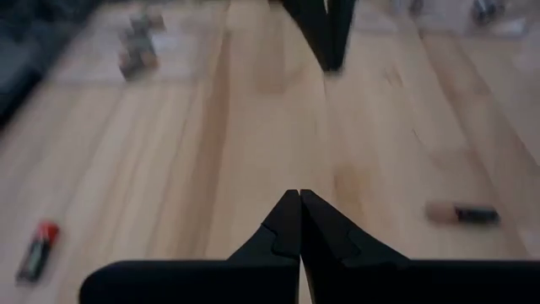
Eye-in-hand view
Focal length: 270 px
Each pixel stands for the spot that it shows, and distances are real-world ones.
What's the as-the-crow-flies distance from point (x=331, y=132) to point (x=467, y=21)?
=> About 283 millimeters.
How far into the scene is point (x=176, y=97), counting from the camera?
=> About 337 millimeters.
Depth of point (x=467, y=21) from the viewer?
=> About 380 millimeters.
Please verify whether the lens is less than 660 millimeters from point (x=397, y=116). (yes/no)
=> Yes.
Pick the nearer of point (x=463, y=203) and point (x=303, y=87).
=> Point (x=463, y=203).
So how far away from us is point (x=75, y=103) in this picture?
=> About 344 millimeters.
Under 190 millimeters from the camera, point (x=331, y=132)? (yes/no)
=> No.
